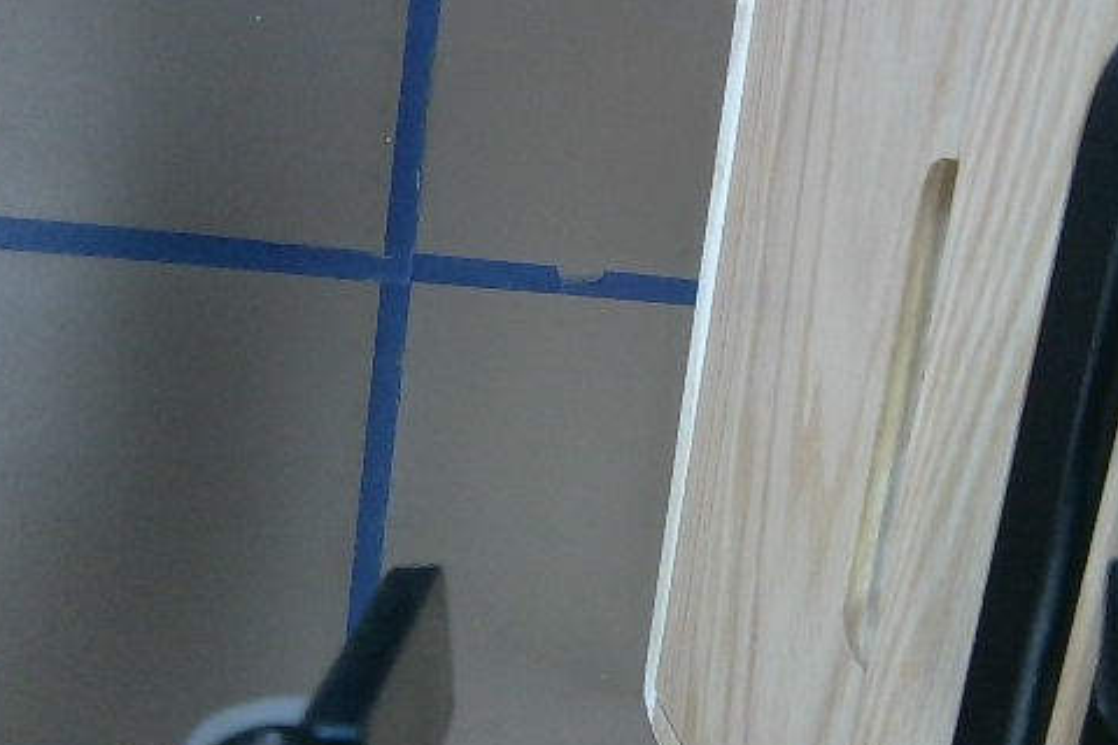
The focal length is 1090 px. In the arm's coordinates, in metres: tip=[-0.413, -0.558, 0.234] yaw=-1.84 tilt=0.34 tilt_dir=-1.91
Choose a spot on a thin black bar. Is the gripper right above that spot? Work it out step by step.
Thin black bar: pixel (1072, 476)
Spot straight below the gripper: (515, 299)
Gap right in the picture ~ 0.033 m
Gap up in the picture ~ 0.022 m, after correcting for the viewing angle (in raw pixels, the point is below the landing spot)
Picture right, in the arm's axes = (cos(yaw), sin(yaw)) = (cos(-1.84), sin(-1.84)) = (-0.266, -0.964)
Picture up, in the arm's axes = (-sin(yaw), cos(yaw)) = (0.964, -0.266)
Move = gap right * picture right + gap up * picture up = 0.033 * (-0.266, -0.964) + 0.022 * (0.964, -0.266) = (0.012, -0.038) m
Target = tip + move = (-0.413, -0.558) + (0.012, -0.038) = (-0.401, -0.596) m
Length of the move = sqrt(0.012**2 + (-0.038)**2) = 0.040 m
Lined up (within 0.02 m)? 0.040 >= 0.02, so no
